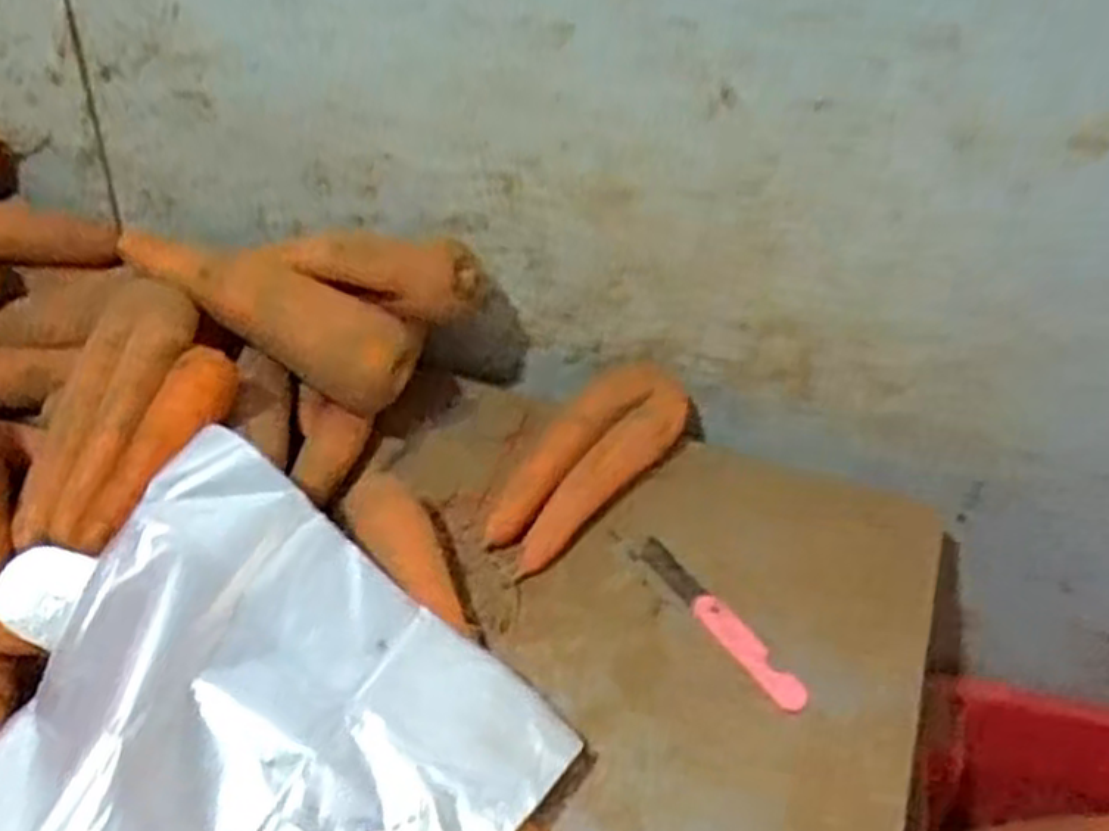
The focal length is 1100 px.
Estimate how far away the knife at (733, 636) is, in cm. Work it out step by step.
Opposite edges: (643, 541), (803, 709)
Physical span across the view: about 14.1 cm
Span in pixels = sqrt((803 - 643)^2 + (709 - 541)^2) = 232 px
Distance = focal length * physical span / span in pixels = 1100 * 14.1 / 232 = 66.9 cm
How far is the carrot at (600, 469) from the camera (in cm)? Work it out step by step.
Opposite edges: (489, 549), (674, 376)
Physical span across the view: about 16.9 cm
Span in pixels = sqrt((674 - 489)^2 + (549 - 376)^2) = 253 px
Distance = focal length * physical span / span in pixels = 1100 * 16.9 / 253 = 73.5 cm
